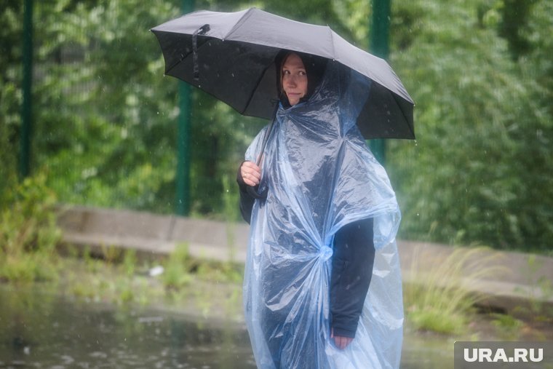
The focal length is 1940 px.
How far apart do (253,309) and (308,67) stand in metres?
1.10

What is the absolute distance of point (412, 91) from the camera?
645 inches

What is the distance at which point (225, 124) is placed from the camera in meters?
18.9

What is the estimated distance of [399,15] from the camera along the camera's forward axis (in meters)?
16.7

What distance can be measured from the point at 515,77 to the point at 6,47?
793 cm

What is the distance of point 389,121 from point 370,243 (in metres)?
1.52

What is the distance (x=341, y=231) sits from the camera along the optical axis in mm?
7840

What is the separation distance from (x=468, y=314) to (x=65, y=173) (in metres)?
7.13

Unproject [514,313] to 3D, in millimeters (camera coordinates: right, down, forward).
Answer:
(1817, 985, 14859)

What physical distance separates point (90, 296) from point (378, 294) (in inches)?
351

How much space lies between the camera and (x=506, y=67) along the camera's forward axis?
1585 centimetres

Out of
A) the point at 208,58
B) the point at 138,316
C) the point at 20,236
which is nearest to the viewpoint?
the point at 208,58

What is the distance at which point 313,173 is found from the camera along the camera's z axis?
316 inches

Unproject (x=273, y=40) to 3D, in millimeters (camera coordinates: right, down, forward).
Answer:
(-14, -606, 8172)

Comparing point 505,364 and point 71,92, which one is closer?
point 505,364

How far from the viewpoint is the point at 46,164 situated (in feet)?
69.5

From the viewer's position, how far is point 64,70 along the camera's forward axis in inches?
832

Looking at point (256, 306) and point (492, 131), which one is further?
point (492, 131)

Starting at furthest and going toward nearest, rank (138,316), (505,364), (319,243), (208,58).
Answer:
(138,316) > (505,364) > (208,58) > (319,243)

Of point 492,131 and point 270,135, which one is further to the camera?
point 492,131

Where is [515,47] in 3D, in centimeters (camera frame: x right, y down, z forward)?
(195, -111, 1583)

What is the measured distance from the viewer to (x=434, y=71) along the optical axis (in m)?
16.4

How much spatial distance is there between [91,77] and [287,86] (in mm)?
12545
